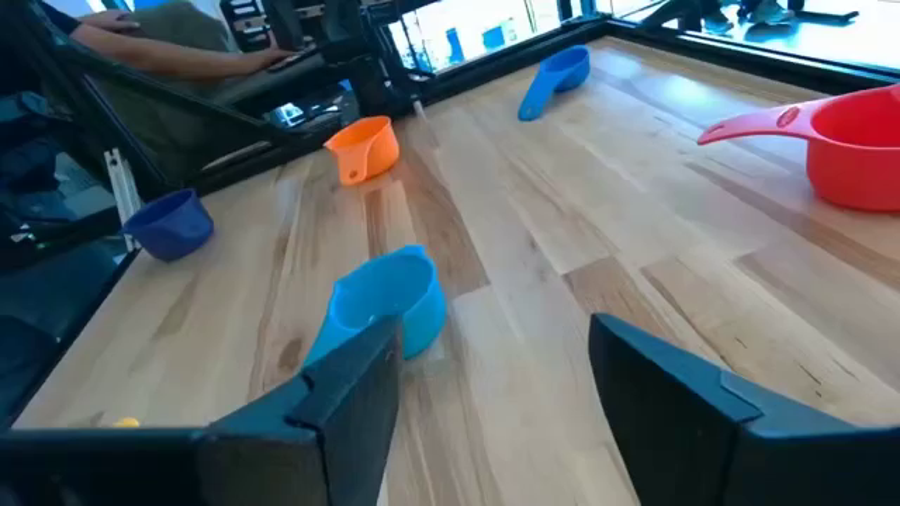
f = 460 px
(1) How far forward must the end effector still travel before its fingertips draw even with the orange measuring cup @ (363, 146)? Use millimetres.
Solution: 410 mm
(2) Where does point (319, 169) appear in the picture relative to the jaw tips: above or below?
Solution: Above
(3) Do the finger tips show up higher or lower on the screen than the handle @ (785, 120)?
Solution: Lower
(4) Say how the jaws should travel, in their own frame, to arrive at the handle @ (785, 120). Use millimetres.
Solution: 194 mm to the right; 35 mm up; 200 mm forward
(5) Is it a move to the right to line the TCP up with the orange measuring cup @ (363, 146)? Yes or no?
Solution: No
